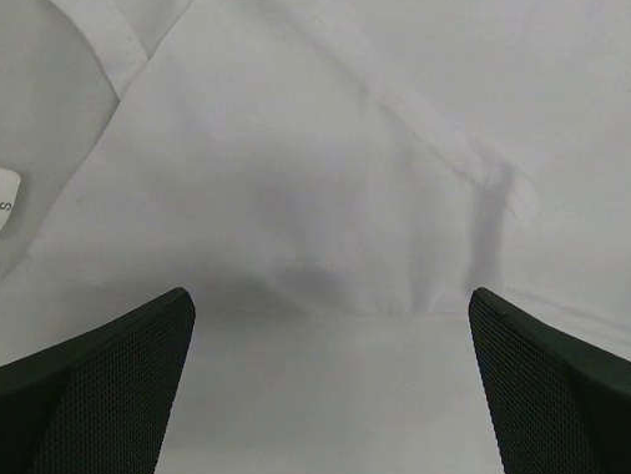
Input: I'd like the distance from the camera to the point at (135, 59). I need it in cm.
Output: About 17.6 centimetres.
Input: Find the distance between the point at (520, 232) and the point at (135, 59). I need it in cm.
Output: Roughly 17.8 centimetres in a straight line.
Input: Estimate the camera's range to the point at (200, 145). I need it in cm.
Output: Around 18.5 centimetres.
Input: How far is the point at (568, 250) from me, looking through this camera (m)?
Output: Looks like 0.232 metres.
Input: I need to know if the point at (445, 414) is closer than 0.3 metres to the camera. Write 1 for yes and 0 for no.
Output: 1
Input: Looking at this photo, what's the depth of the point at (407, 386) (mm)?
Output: That's 216 millimetres.
